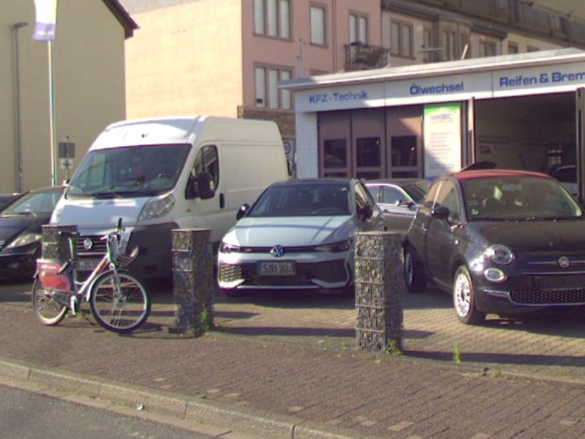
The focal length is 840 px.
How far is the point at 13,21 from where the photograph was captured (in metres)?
29.9

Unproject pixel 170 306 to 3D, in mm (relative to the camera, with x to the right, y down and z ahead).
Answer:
(-1513, 1039, 10575)

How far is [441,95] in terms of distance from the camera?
19.9 metres

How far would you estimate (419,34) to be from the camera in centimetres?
5029

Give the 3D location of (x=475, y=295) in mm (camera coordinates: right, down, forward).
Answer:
(1816, 724, 8266)

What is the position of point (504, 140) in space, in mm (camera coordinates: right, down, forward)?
(5626, -2042, 21997)

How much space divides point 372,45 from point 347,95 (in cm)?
2546

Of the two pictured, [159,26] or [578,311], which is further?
[159,26]

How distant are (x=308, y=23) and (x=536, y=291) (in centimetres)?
3614

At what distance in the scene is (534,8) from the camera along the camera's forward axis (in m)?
13.5

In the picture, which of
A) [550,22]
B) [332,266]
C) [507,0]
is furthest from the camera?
[550,22]

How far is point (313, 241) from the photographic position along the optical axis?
9846 millimetres

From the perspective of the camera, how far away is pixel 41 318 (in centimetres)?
946

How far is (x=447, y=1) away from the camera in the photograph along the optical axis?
35.8 ft

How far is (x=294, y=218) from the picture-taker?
10.6 m

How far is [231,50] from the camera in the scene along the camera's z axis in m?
39.1

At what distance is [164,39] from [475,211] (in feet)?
116

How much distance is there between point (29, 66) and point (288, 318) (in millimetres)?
24176

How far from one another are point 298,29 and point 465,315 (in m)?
34.9

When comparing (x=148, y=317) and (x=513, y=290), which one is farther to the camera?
(x=148, y=317)

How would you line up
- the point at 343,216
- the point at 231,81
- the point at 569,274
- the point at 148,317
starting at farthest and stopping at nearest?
the point at 231,81, the point at 343,216, the point at 148,317, the point at 569,274

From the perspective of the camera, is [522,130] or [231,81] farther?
[231,81]

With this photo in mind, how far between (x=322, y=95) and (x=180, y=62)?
67.1 ft
